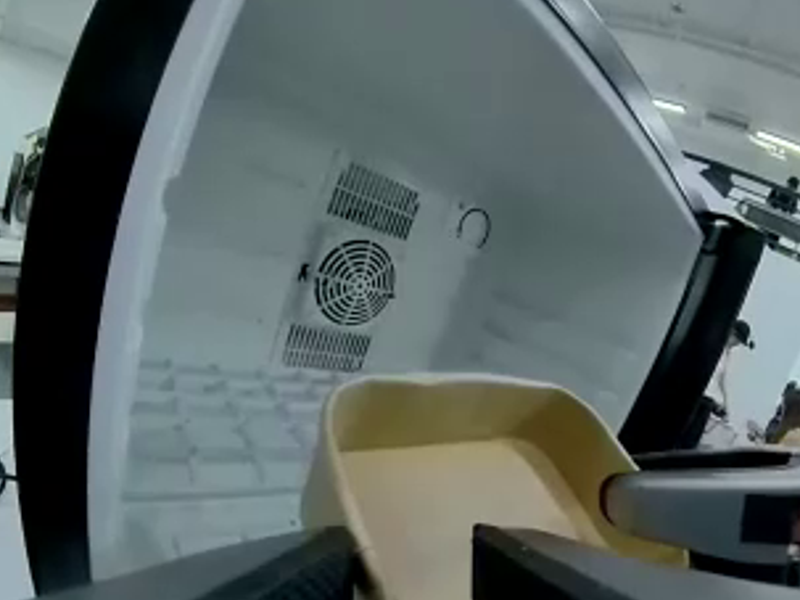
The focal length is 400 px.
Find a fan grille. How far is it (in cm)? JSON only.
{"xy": [357, 276], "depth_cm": 34.8}
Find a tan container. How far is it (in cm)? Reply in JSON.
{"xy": [421, 458], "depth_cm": 16.4}
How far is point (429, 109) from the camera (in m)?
0.259
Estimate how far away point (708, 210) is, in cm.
28.5
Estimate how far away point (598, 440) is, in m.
0.193
